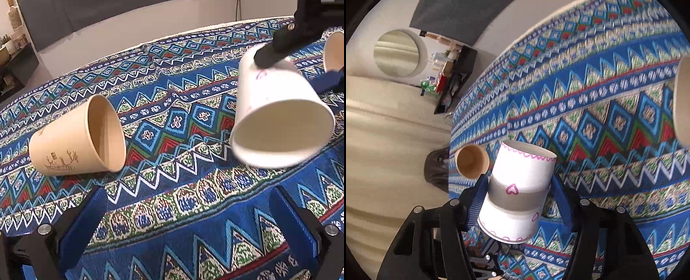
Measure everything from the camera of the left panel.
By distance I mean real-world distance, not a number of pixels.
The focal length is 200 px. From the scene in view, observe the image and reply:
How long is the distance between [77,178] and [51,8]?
3.258ft

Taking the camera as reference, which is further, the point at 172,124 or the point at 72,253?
the point at 172,124

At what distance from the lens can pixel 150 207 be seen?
15.4 cm

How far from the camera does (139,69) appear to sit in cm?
32.7

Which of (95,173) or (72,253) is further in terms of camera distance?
(95,173)

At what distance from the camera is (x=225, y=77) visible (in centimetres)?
26.5

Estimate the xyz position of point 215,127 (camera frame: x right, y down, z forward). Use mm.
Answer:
(44, -13, 203)

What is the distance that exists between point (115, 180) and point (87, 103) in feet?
0.242

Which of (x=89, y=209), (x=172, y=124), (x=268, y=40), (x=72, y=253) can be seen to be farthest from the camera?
(x=268, y=40)

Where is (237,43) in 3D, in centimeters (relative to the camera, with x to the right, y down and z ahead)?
(12.6, -18.8, 34.6)

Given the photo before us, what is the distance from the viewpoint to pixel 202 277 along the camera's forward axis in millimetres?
110

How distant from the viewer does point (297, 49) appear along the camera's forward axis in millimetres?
105

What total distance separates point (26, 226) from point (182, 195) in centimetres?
16.7

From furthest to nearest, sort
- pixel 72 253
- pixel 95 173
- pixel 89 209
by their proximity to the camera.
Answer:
pixel 95 173
pixel 89 209
pixel 72 253

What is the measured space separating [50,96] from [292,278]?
17.27 inches

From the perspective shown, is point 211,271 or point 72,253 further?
point 211,271

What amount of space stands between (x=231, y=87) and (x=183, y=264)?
0.213 metres

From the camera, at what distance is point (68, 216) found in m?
0.080

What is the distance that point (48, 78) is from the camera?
0.945 meters

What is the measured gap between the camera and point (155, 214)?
15.0 centimetres

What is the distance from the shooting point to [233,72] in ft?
0.891

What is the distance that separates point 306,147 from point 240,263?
0.316 ft

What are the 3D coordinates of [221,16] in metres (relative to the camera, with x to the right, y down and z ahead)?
(0.299, -0.763, 1.052)
